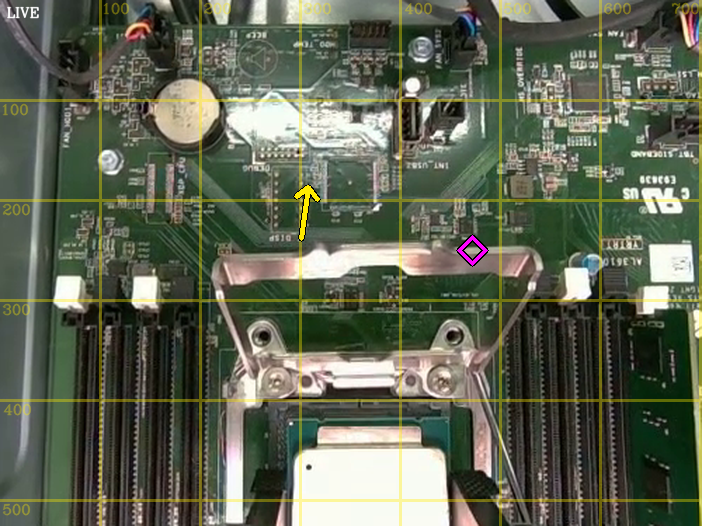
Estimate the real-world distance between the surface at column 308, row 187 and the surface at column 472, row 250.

About 52 mm.

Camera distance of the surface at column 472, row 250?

About 163 mm.

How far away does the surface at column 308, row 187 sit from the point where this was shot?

About 166 mm.

